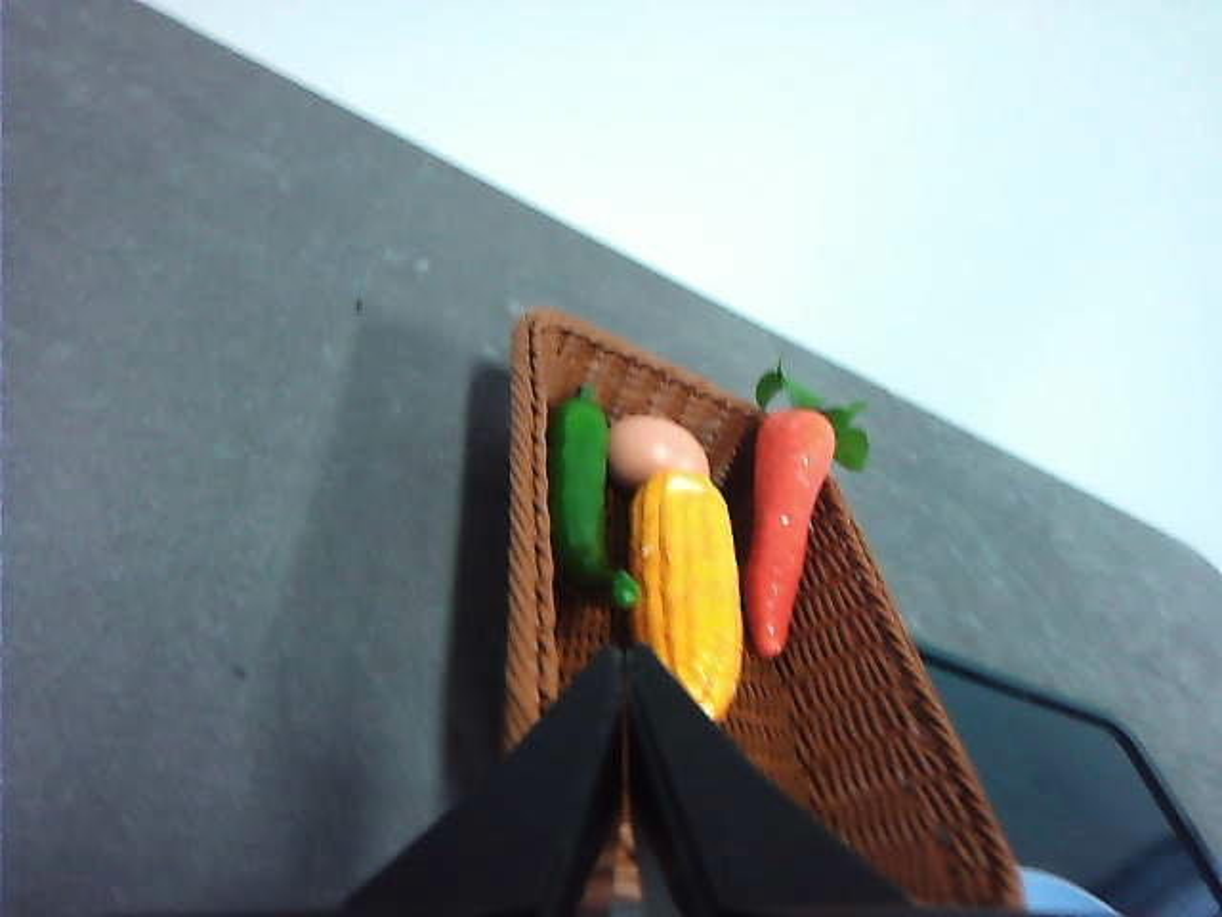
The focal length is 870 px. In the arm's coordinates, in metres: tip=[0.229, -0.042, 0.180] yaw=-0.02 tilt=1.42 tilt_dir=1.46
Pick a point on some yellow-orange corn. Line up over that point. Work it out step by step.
Yellow-orange corn: pixel (686, 591)
Going straight down, the gripper lands: below the picture
Gap right in the picture: about 0.084 m
Gap up in the picture: about 0.176 m
Picture right, in the arm's axes = (cos(yaw), sin(yaw)) = (cos(-0.02), sin(-0.02)) = (1.000, -0.020)
Picture up, in the arm's axes = (-sin(yaw), cos(yaw)) = (0.020, 1.000)
Move = gap right * picture right + gap up * picture up = 0.084 * (1.000, -0.020) + 0.176 * (0.020, 1.000) = (0.088, 0.174) m
New position = tip + move = (0.229, -0.042) + (0.088, 0.174) = (0.317, 0.132) m
Length of the move = sqrt(0.088^2 + 0.174^2) = 0.195 m
Lined up to begin with (within 0.02 m)? 0.195 >= 0.02, so no
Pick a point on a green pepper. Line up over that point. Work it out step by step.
Green pepper: pixel (577, 493)
Going straight down, the gripper lands: below the picture
Gap right in the picture: about 0.038 m
Gap up in the picture: about 0.228 m
Picture right, in the arm's axes = (cos(yaw), sin(yaw)) = (cos(-0.02), sin(-0.02)) = (1.000, -0.020)
Picture up, in the arm's axes = (-sin(yaw), cos(yaw)) = (0.020, 1.000)
Move = gap right * picture right + gap up * picture up = 0.038 * (1.000, -0.020) + 0.228 * (0.020, 1.000) = (0.043, 0.227) m
New position = tip + move = (0.229, -0.042) + (0.043, 0.227) = (0.272, 0.185) m
Length of the move = sqrt(0.043^2 + 0.227^2) = 0.231 m
Lined up to begin with (within 0.02 m)? 0.231 >= 0.02, so no
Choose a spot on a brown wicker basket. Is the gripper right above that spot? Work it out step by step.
Brown wicker basket: pixel (869, 734)
Going straight down, the gripper lands: below the picture
Gap right in the picture: about 0.185 m
Gap up in the picture: about 0.165 m
Picture right, in the arm's axes = (cos(yaw), sin(yaw)) = (cos(-0.02), sin(-0.02)) = (1.000, -0.020)
Picture up, in the arm's axes = (-sin(yaw), cos(yaw)) = (0.020, 1.000)
Move = gap right * picture right + gap up * picture up = 0.185 * (1.000, -0.020) + 0.165 * (0.020, 1.000) = (0.188, 0.161) m
New position = tip + move = (0.229, -0.042) + (0.188, 0.161) = (0.417, 0.119) m
Length of the move = sqrt(0.188^2 + 0.161^2) = 0.248 m
Lined up (within 0.02 m)? 0.248 >= 0.02, so no
